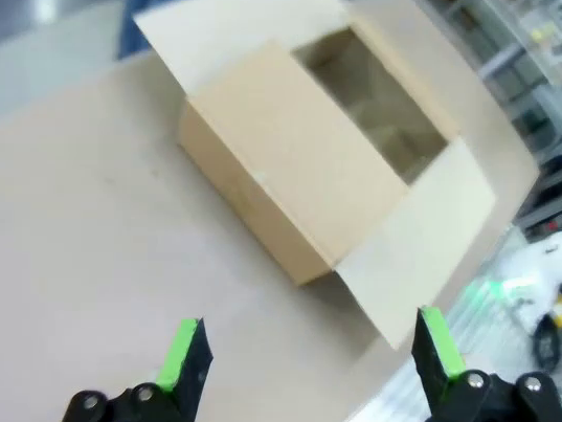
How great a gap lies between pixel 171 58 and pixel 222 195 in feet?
0.604

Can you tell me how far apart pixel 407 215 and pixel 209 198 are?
0.254 metres

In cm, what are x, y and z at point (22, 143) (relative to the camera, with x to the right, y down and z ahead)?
(-33.8, -8.7, 41.2)

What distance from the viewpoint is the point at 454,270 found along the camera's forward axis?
594mm

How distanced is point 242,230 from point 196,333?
13.79 inches

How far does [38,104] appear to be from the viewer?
17.25 inches

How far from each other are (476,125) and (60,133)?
0.802 m

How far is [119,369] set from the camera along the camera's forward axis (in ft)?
1.212

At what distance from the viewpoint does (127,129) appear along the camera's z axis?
0.473 meters

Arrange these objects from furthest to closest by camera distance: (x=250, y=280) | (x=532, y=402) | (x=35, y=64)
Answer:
(x=35, y=64) → (x=250, y=280) → (x=532, y=402)

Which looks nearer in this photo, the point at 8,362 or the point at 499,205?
the point at 8,362

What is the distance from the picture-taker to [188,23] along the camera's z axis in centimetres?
43.1

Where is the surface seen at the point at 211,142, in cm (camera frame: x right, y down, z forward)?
(-7.8, -7.7, 42.0)

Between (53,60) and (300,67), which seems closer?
(300,67)

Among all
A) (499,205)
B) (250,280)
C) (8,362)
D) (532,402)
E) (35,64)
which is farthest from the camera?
(35,64)

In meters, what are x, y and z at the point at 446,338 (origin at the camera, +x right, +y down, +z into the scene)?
(0.057, 0.044, 0.118)

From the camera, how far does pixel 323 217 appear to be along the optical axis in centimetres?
39.6

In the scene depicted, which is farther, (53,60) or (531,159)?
(53,60)

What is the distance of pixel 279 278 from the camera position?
1.572ft

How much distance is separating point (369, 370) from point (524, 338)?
0.616 metres

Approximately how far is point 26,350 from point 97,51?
1527mm

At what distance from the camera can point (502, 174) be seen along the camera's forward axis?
2.431ft

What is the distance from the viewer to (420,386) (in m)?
0.661
